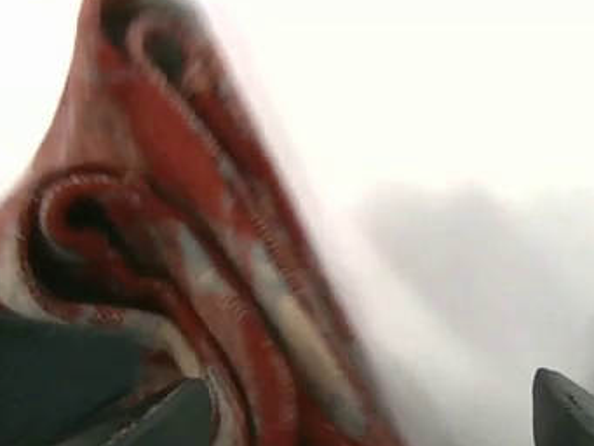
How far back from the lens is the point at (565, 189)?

15.3 centimetres

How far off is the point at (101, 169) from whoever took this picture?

19.5 centimetres

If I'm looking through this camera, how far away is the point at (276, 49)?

21.0 centimetres

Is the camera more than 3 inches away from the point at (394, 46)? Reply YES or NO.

YES

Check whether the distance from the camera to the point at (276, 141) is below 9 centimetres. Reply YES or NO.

NO

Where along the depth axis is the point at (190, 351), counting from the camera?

18.2 centimetres

